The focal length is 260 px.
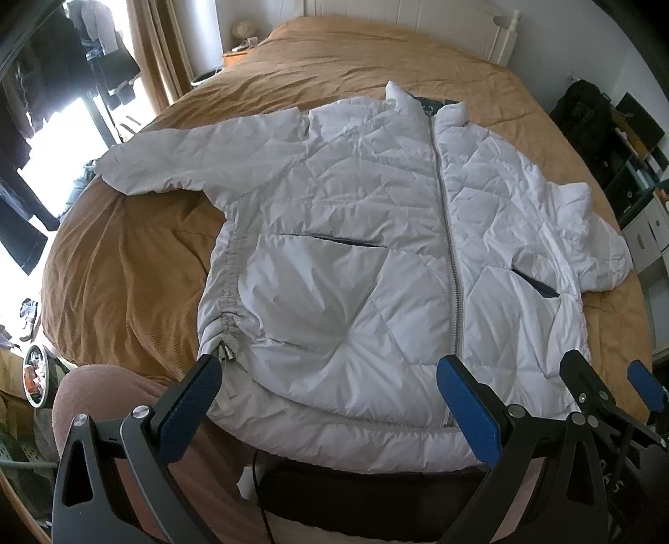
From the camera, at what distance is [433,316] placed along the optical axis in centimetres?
26.3

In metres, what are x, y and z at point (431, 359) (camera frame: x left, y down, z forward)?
(-0.105, 0.081, 0.247)

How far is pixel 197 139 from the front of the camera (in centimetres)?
41.7

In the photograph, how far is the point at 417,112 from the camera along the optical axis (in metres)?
0.468

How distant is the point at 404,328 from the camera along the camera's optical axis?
0.263 metres

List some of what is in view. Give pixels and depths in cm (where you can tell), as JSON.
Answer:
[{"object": "white jacket", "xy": [376, 260], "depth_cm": 29.5}, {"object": "window", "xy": [54, 163]}]

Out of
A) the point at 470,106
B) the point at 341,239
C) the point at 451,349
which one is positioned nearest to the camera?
the point at 451,349

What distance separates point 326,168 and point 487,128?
518 millimetres

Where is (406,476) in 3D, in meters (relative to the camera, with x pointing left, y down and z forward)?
(-0.107, 0.275, 0.277)

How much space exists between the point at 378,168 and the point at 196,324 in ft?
1.133

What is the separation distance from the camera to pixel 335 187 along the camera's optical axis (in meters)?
0.351

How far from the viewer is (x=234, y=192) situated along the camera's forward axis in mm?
309

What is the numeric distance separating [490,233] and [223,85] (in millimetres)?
807

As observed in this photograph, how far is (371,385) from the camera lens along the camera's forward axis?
0.236 metres

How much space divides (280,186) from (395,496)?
1.528ft

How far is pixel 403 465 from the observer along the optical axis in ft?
0.684

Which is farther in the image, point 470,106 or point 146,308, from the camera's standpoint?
point 470,106
